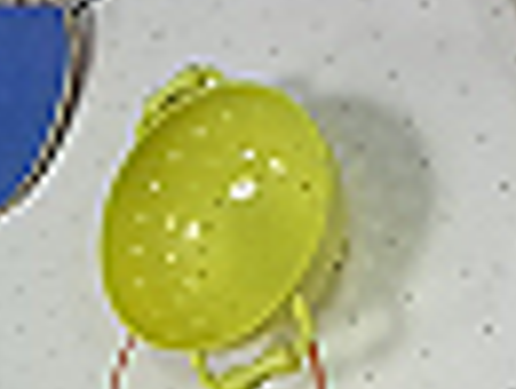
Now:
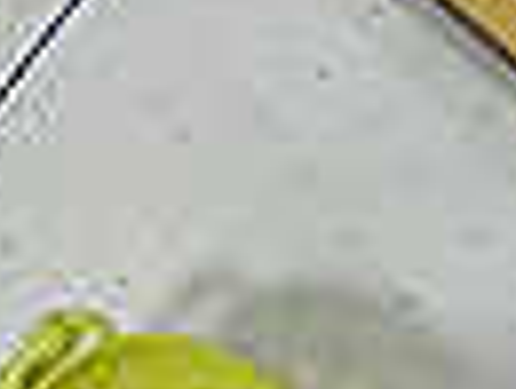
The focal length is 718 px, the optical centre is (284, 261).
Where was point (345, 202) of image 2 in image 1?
[393, 51]
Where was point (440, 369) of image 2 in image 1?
[413, 161]
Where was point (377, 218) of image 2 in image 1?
[410, 67]
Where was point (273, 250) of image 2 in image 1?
[339, 73]
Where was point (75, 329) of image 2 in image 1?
[204, 77]
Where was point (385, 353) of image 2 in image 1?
[386, 147]
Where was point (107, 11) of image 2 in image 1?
out of view
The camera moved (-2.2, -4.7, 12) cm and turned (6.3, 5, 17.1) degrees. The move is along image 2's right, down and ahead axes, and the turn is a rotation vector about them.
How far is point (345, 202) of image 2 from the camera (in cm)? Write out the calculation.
Same point in image 1: (393, 51)
Lens distortion: small
Without the rotation = (393, 51) rotated by (-6.3, -5, -17.1) degrees = (276, 122)
Disparity in y = 122 - 202 = -80 px
Pixels from centre = 122 - 261 = -139 px
Depth = (focal length * move down - pixels from centre * move ahead) / disparity = (718 * (-4.7) - (-139) * 12) / (-80) = (-3374.6 - (-1668)) / (-80) = -1706.6 / (-80) = 21.3 cm
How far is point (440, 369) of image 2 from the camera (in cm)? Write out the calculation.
Same point in image 1: (413, 161)
Lens distortion: small
Without the rotation = (413, 161) rotated by (-6.3, -5, -17.1) degrees = (326, 217)
Disparity in y = 217 - 369 = -152 px
Pixels from centre = 217 - 261 = -44 px
Depth = (focal length * move down - pixels from centre * move ahead) / disparity = (718 * (-4.7) - (-44) * 12) / (-152) = (-3374.6 - (-528)) / (-152) = -2846.6 / (-152) = 18.7 cm
